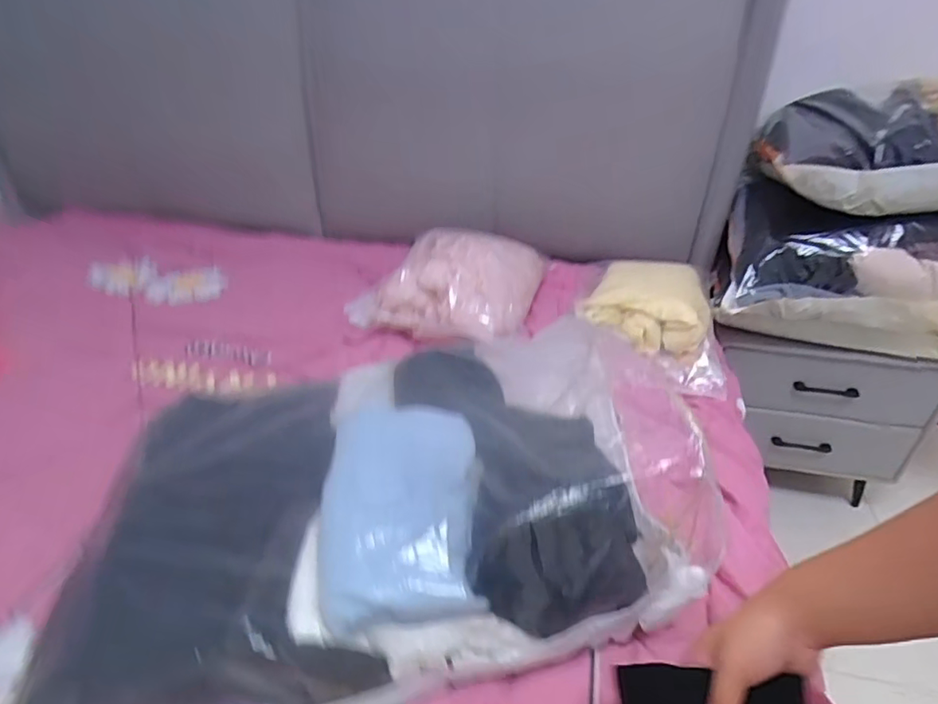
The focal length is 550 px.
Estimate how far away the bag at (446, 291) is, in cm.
108.1
